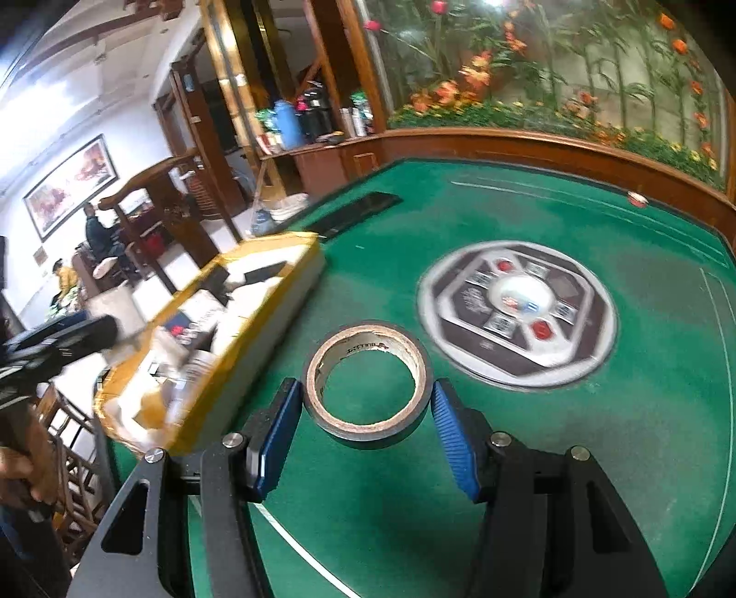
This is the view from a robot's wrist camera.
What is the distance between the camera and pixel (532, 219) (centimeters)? 32.6 centimeters
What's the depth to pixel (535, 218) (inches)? 12.8 inches
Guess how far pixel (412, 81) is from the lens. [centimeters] 105.5 centimeters
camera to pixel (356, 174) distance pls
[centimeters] 145.9 centimeters
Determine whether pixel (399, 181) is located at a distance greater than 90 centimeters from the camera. no
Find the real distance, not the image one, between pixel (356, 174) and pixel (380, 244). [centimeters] 129.5 centimeters
